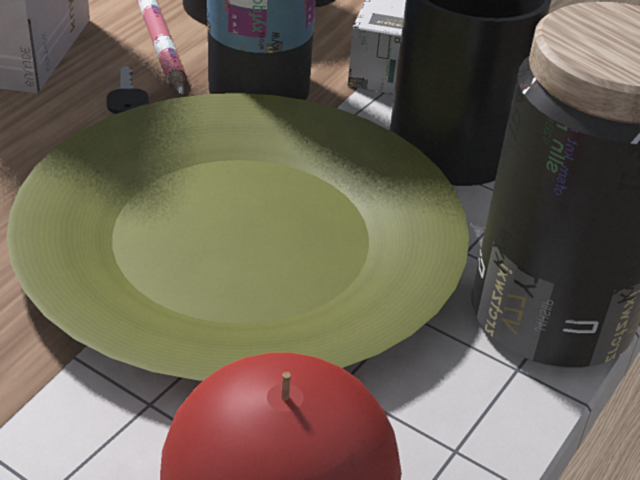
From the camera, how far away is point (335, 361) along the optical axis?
15.90 inches

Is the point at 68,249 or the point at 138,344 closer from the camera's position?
the point at 138,344

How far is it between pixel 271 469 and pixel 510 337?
16.2cm

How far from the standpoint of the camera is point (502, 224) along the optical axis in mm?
406

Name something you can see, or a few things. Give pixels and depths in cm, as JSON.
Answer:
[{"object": "plate", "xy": [237, 234], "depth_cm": 48.1}]

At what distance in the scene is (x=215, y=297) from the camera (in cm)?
44.7

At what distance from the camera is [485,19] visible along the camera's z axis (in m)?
0.470

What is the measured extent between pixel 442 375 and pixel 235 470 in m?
0.147

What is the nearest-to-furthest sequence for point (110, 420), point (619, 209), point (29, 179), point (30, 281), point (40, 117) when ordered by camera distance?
point (619, 209), point (110, 420), point (30, 281), point (29, 179), point (40, 117)

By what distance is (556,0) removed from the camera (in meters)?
2.690

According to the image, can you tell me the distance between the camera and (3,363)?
1.360ft

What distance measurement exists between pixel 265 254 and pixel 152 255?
5.2cm

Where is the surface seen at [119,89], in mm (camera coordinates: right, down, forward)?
(-115, -87, 578)

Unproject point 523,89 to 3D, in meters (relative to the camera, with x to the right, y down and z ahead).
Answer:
(0.076, -0.056, 0.375)

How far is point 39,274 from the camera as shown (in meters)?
0.435

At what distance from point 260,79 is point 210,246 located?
0.411 ft

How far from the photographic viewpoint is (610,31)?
1.224 feet

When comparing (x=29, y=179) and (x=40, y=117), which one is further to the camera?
(x=40, y=117)
